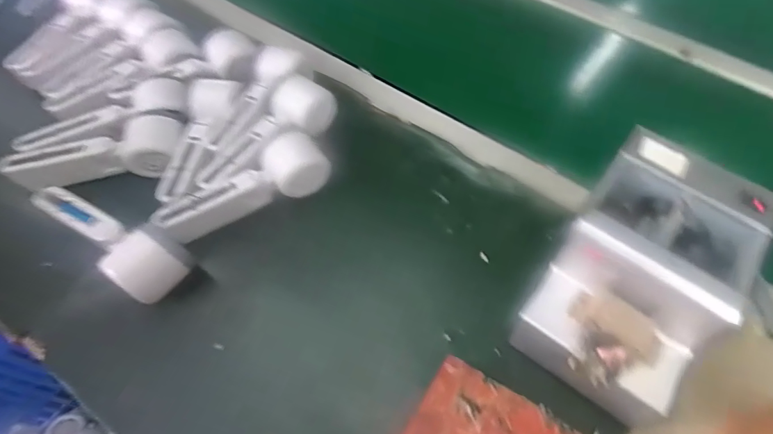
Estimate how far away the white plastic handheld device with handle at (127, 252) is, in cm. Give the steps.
Endpoints: (43, 188), (176, 287)
Physical span ≈ 16.0 cm
Apparent span = √((176 - 43)² + (287 - 188)²) = 166 px
Focal length ≈ 460 px
Distance = focal length × physical span / apparent span = 460 × 16.0 / 166 = 44.3 cm
